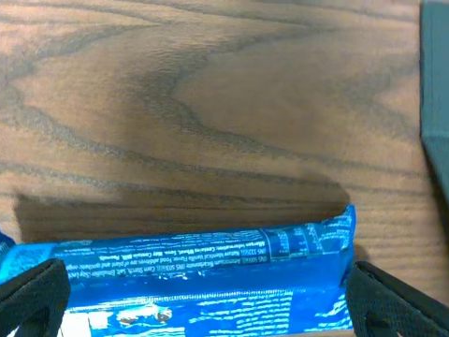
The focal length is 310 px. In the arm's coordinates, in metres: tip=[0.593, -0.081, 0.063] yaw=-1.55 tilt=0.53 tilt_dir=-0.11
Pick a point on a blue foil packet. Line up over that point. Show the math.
Blue foil packet: pixel (175, 267)
Going straight down, the gripper lands at: (198, 258)
Gap right in the picture ≈ -0.008 m
Gap up in the picture ≈ -0.003 m
Picture right, in the arm's axes = (cos(yaw), sin(yaw)) = (cos(-1.55), sin(-1.55)) = (0.021, -1.000)
Picture up, in the arm's axes = (-sin(yaw), cos(yaw)) = (1.000, 0.021)
Move = gap right · picture right + gap up · picture up = -0.008 · (0.021, -1.000) + (-0.003) · (1.000, 0.021) = (-0.003, 0.008) m
Goal = tip + move = (0.593, -0.081) + (-0.003, 0.008) = (0.590, -0.073) m
Distance to move = √((-0.003)² + 0.008²) = 0.009 m
Lined up before moving (within 0.02 m)? 0.009 < 0.02, so yes
